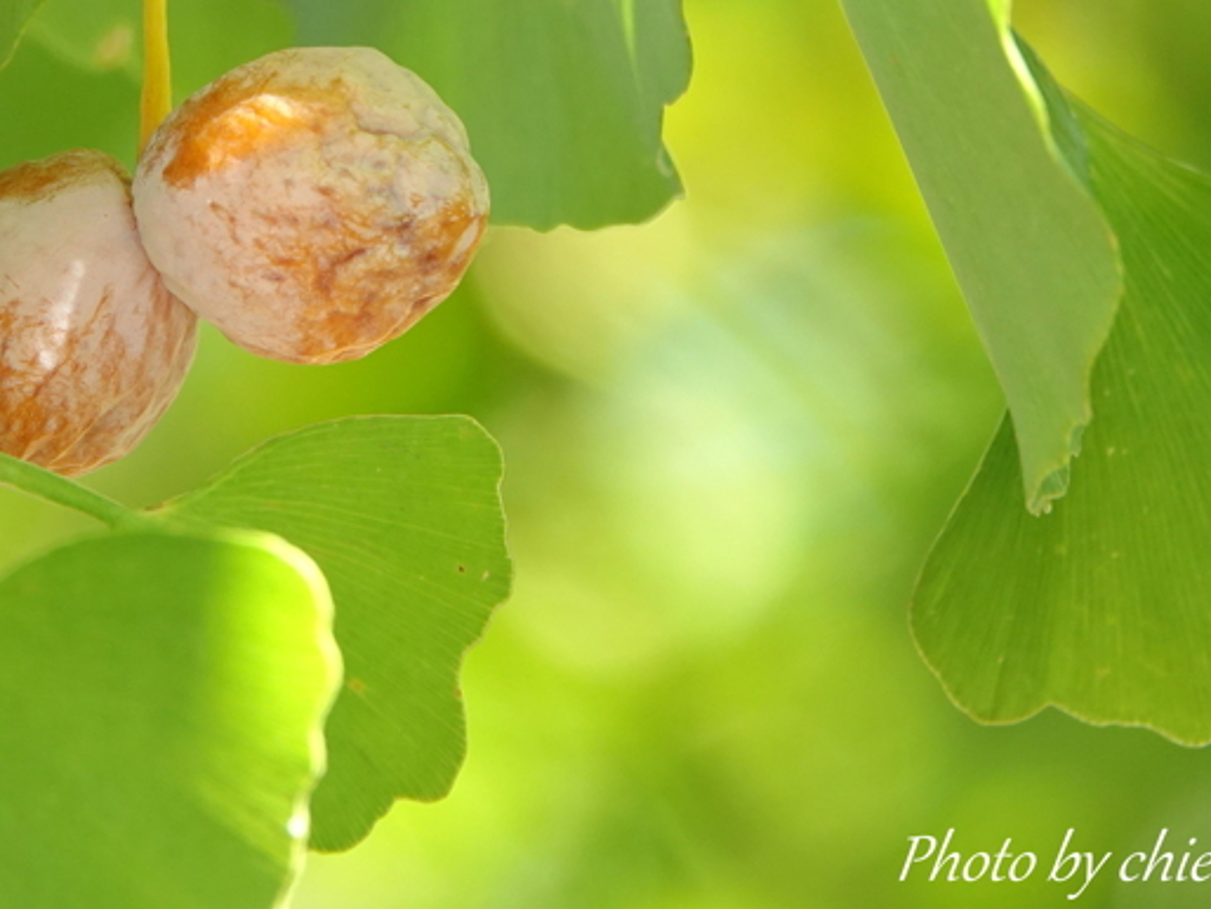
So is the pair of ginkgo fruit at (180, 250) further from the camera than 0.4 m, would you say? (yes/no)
No.
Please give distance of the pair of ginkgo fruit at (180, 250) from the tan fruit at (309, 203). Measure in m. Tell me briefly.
About 0.011 m.
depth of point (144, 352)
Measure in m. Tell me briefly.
Approximately 0.226 m.
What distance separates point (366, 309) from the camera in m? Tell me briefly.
Approximately 0.219 m.
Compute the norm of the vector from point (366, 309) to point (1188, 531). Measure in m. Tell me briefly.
It's about 0.068 m.
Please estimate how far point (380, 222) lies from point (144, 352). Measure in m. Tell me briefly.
Best guess: 0.022 m.
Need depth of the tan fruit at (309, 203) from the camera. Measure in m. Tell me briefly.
The depth is 0.215 m.
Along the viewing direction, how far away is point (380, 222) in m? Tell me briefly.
The depth is 0.216 m.
